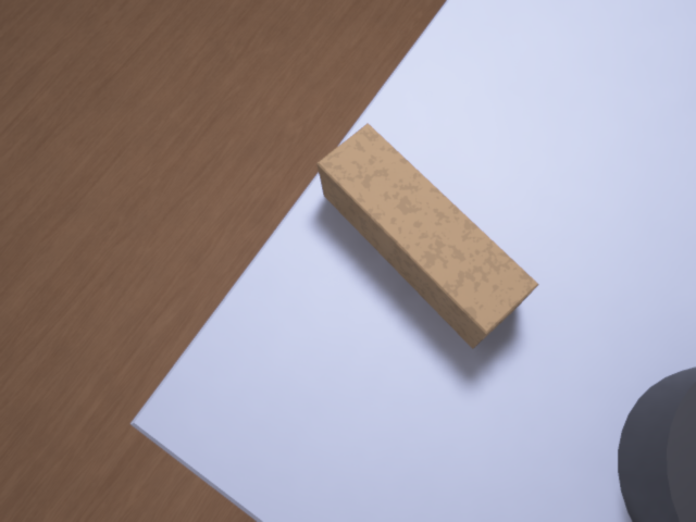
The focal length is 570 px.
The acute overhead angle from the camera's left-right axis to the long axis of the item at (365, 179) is 49°.
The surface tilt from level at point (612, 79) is 0°.
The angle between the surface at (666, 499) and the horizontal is 90°.
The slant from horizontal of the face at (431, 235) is 0°.
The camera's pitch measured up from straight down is 19°.
